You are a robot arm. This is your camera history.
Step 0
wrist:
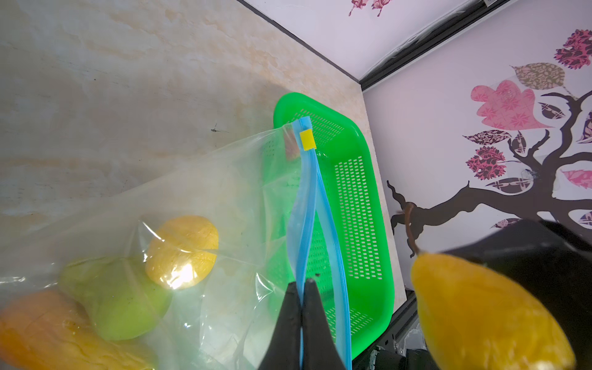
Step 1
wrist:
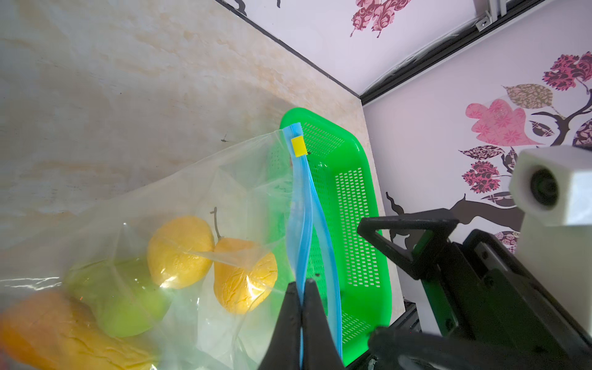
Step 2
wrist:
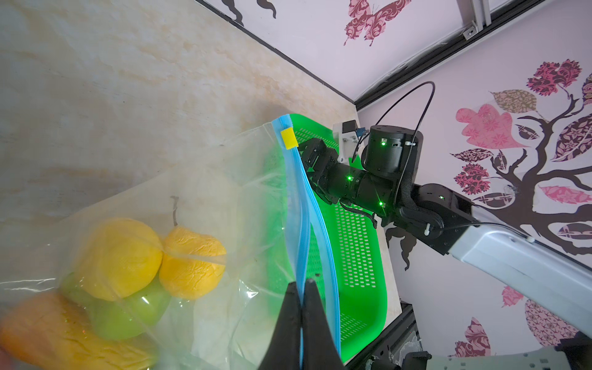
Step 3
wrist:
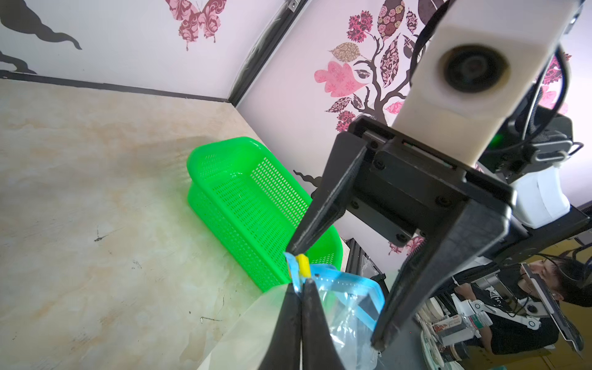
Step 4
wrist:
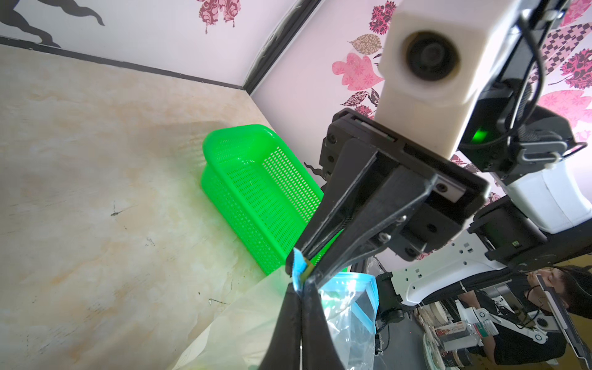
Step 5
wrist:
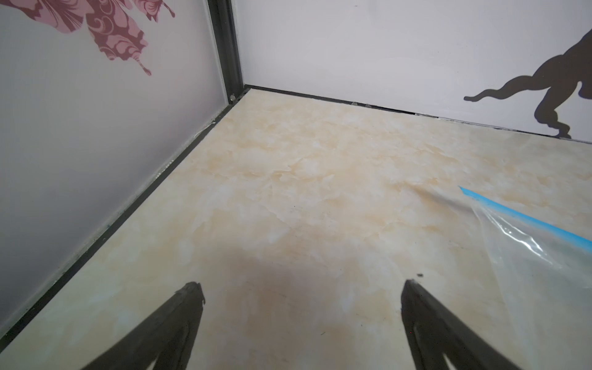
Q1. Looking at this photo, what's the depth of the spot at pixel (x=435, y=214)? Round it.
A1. About 23 cm.

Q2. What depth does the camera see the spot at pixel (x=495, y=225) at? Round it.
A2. About 23 cm.

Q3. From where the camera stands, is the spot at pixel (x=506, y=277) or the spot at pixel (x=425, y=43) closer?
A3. The spot at pixel (x=506, y=277).

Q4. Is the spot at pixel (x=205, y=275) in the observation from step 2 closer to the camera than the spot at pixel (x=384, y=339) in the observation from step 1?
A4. No.

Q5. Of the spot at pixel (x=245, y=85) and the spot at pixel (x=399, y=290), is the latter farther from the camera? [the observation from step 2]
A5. Yes.

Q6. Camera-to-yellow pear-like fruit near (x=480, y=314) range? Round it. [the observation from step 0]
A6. About 8 cm.

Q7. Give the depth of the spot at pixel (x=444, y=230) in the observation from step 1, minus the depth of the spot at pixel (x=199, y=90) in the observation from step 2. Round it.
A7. -19 cm.

